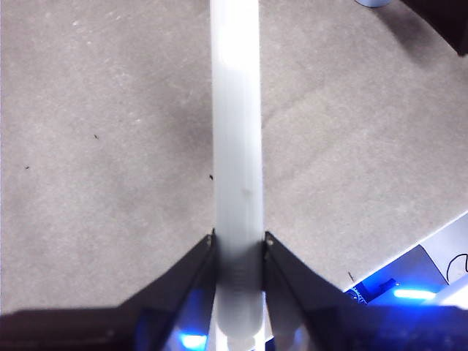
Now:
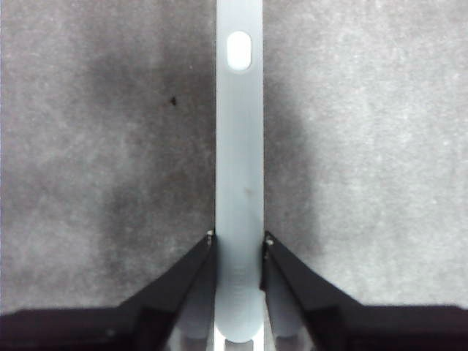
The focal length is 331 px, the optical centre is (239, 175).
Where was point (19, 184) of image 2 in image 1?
[177, 116]
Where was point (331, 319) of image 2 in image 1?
on the gripper
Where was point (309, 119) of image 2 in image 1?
[278, 48]
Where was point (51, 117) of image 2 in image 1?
[177, 89]
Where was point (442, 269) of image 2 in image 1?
[364, 85]
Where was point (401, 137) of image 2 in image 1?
[323, 38]
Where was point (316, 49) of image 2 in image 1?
[269, 18]
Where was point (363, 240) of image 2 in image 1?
[321, 87]
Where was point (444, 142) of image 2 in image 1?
[345, 32]
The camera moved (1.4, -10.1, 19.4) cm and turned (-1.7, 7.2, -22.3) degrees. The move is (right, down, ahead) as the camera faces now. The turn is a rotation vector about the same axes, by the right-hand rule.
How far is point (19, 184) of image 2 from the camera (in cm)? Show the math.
Same point in image 1: (177, 116)
Lens distortion: small
With the camera's turn undone = (177, 116) rotated by (1.7, -7.2, 22.3) degrees = (164, 76)
Parallax in x = 164 - 19 = 145 px
Pixels from centre = 164 - 239 = -75 px
Depth = (focal length * move right - pixels from centre * move ahead) / parallax = (331 * 1.4 - (-75) * 19.4) / 145 = (463.4 - (-1455)) / 145 = 1918.4 / 145 = 13.2 cm
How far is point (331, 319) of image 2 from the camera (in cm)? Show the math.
Same point in image 1: it moves with the camera, so can't triangulate
Estimated depth ~ 6.3 cm
